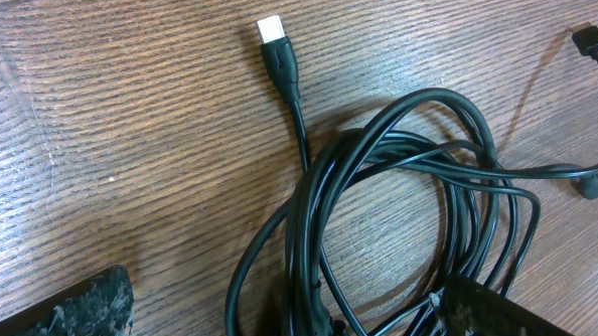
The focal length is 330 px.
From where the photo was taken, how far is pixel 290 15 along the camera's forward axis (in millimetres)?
118

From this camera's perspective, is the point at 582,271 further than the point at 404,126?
Yes

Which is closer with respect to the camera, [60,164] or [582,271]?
[60,164]

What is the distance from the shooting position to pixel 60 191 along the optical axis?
93 millimetres

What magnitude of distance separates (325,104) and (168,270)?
82 millimetres

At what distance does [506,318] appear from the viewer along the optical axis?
2.74 inches

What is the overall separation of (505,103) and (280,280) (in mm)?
143

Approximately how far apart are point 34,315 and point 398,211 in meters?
0.128

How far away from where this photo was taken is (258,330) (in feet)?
0.404

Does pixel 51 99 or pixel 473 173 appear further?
pixel 473 173

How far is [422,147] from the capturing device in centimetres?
13.5

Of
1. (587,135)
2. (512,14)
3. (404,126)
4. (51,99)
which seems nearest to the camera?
(51,99)

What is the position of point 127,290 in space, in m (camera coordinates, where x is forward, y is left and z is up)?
(0.091, 0.049, -0.035)

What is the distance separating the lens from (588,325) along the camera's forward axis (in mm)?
224

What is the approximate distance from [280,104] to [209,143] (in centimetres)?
2.9

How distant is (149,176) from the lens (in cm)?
10.3

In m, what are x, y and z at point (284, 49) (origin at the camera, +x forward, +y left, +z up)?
(0.108, 0.005, 0.039)

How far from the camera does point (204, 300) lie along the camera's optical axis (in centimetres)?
11.4

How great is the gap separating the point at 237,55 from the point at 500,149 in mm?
141

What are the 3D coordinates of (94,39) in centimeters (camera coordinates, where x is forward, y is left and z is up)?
(9.4, 6.0, 3.8)

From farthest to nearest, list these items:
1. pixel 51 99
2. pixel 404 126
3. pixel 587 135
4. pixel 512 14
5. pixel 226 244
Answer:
1. pixel 587 135
2. pixel 512 14
3. pixel 404 126
4. pixel 226 244
5. pixel 51 99

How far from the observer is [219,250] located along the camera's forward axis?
0.376ft

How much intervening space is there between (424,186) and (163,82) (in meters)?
0.117
